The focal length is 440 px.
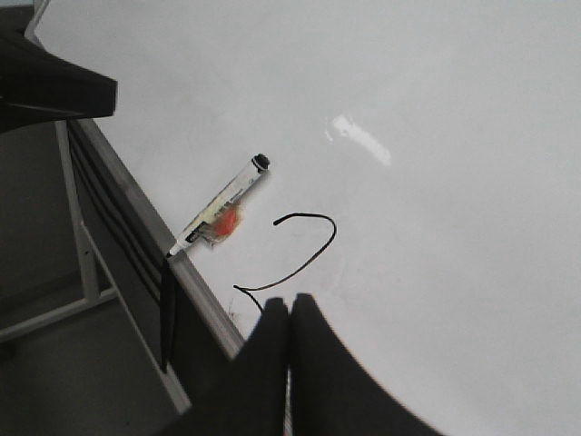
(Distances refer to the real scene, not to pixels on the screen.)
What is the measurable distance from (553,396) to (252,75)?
345mm

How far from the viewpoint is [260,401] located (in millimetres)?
69

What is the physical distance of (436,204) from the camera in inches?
12.16

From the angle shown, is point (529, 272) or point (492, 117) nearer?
point (529, 272)

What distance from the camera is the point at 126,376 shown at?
47.12 inches

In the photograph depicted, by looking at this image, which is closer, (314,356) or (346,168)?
(314,356)

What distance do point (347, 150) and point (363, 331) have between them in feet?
0.461

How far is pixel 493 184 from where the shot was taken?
28.9 cm

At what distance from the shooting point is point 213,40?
0.463 metres

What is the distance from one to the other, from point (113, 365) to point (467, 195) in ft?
3.870

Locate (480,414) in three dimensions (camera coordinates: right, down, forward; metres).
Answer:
(0.114, 0.126, 0.274)

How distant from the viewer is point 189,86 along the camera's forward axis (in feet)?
1.558

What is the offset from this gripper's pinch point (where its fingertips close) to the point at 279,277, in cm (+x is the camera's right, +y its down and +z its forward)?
(-1.3, 2.6, 25.8)

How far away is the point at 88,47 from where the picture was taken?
23.58 inches

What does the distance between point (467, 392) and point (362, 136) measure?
0.193 meters

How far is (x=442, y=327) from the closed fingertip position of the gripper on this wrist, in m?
0.208

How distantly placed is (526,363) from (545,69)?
181 mm

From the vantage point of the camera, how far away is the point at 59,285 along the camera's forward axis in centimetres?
120.3

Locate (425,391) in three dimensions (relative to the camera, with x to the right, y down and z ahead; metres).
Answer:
(0.086, 0.121, 0.295)

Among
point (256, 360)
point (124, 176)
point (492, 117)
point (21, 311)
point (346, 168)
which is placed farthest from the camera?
point (21, 311)

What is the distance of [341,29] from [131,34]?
30.0 cm

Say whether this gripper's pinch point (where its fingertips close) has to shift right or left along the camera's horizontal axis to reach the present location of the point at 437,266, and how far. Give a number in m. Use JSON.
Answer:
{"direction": "right", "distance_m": 0.096}

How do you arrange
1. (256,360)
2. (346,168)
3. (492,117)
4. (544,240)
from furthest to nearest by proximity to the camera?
(346,168) → (492,117) → (544,240) → (256,360)

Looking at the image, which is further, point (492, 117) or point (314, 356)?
point (492, 117)

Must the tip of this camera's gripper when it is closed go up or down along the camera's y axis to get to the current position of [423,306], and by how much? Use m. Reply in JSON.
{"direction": "down", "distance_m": 0.035}

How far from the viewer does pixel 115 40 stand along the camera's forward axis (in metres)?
0.565

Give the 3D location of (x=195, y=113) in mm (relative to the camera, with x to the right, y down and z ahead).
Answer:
(-103, -99, 464)
